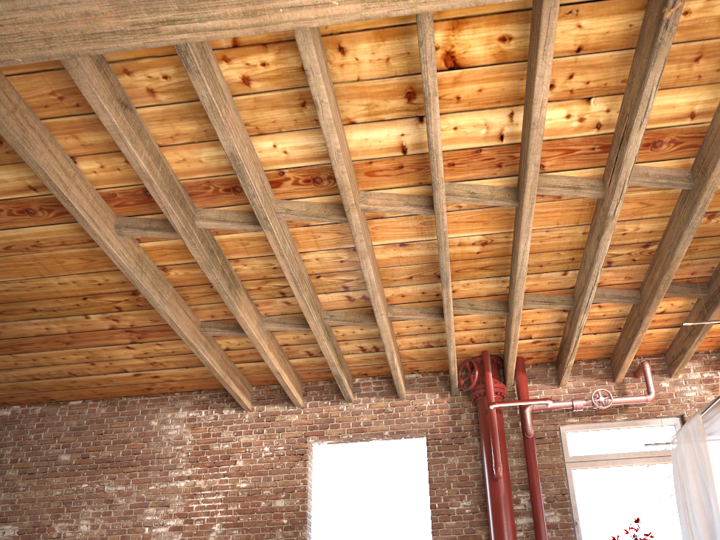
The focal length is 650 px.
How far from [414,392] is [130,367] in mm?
3056

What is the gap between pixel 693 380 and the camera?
6.70m

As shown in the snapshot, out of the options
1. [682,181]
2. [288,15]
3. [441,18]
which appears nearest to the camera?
[288,15]

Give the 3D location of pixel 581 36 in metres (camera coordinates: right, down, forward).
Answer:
(1.18, -1.24, 3.54)

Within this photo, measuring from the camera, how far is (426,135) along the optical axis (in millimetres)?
4146

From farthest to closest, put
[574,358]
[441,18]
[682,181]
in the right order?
1. [574,358]
2. [682,181]
3. [441,18]

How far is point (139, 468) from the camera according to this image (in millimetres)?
7207

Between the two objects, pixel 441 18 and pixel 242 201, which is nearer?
pixel 441 18

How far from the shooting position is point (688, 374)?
6738mm

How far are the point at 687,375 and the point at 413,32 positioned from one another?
513 centimetres

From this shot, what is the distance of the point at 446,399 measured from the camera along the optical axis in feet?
23.1

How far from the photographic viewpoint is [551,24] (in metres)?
3.18

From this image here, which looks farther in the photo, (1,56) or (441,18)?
(441,18)

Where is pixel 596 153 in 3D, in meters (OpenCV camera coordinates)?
(1.55, -0.76, 4.28)

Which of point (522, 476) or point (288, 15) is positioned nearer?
point (288, 15)

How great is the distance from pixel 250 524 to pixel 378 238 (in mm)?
3578

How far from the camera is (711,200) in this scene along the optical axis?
4.28 metres

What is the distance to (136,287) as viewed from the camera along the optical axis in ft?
16.8

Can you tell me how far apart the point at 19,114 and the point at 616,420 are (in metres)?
5.96

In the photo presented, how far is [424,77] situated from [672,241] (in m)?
2.57

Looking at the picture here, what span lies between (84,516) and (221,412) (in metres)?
1.81

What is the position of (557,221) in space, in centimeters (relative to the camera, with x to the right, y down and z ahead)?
(149, -36, 490)

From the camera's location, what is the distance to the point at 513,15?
11.3 feet
